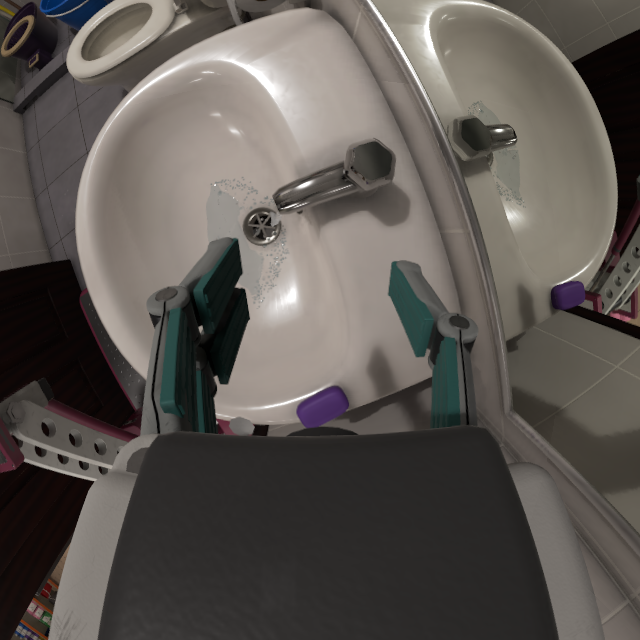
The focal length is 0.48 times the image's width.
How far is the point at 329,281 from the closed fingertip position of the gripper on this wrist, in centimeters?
28.9

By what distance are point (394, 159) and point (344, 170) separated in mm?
51

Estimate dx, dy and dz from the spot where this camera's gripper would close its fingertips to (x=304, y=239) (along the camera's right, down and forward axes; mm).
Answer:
(-23, -113, 331)

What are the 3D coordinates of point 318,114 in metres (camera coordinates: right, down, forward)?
(-0.002, -0.252, 0.320)

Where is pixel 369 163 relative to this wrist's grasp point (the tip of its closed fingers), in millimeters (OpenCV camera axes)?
(48, -137, 131)

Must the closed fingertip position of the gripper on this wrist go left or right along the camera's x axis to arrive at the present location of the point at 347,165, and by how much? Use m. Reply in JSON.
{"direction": "right", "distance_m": 0.028}

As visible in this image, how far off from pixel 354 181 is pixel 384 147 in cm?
4.6

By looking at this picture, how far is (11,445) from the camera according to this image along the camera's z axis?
24.1 cm

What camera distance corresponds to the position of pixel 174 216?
44.5cm

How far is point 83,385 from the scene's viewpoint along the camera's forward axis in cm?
96.1

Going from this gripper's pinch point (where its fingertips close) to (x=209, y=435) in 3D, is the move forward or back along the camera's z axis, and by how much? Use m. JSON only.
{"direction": "back", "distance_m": 0.109}

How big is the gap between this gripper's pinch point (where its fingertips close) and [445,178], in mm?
248

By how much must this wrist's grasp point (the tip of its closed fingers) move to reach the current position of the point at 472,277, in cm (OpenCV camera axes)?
(17.8, -3.8, 19.3)

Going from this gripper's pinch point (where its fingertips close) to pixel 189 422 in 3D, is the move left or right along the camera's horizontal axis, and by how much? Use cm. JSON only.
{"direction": "left", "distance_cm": 2.8}

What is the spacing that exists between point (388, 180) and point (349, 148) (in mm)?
49

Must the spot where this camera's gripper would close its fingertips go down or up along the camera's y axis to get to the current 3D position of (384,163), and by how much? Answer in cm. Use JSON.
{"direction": "up", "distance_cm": 13.9}

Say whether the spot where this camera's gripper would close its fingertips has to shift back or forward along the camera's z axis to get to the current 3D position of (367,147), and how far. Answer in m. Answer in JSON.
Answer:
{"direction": "forward", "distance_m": 0.128}

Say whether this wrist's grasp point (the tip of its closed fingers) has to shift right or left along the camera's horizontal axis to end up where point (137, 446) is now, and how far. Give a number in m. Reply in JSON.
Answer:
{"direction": "left", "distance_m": 0.032}

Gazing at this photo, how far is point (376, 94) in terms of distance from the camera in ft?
1.029

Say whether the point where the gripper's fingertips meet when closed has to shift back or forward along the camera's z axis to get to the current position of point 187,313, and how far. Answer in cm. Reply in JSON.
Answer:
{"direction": "back", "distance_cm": 4.2}
